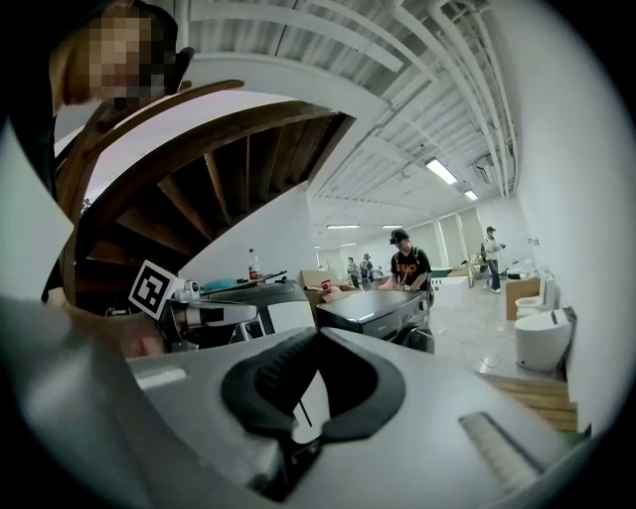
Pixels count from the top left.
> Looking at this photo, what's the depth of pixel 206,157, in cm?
62.1
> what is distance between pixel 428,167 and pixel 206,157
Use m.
2.603
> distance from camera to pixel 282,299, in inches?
24.1
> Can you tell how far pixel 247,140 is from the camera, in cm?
74.5
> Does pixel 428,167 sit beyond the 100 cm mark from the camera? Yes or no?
Yes.
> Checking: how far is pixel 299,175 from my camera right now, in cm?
194.0
